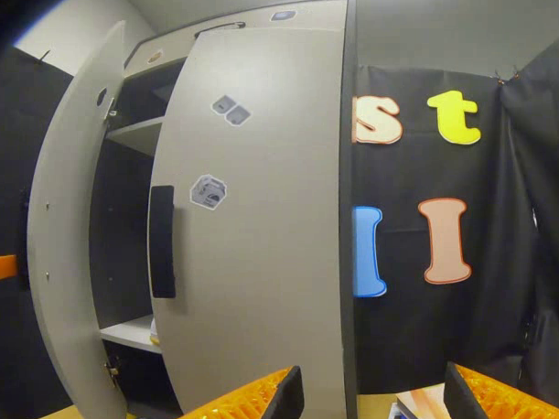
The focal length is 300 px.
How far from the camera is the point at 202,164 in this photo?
1.215 feet

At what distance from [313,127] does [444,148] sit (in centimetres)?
67.1

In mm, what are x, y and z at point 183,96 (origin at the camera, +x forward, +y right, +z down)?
(384, -153, -186)

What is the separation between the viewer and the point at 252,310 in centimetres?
34.8

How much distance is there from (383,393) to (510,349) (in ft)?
1.512

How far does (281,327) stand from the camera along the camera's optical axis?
345 millimetres

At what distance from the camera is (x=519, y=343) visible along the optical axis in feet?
1.987

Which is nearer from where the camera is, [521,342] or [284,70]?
[284,70]

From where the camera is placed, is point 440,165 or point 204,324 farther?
point 440,165

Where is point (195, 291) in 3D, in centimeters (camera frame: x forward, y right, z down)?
(35.0, -11.2, 11.0)

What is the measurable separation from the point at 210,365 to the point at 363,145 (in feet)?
2.656

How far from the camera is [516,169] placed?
74.2 centimetres

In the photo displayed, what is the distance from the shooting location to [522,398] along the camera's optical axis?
60 mm

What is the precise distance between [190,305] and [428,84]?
3.678ft

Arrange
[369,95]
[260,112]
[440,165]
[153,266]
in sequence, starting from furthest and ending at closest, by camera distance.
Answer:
[369,95]
[440,165]
[260,112]
[153,266]

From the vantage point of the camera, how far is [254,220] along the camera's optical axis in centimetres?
36.3

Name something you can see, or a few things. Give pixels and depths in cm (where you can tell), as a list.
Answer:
- dark handle [161, 241]: 32.9 cm
- pale grey shoe cabinet [325, 12]

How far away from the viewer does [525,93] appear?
0.688 meters
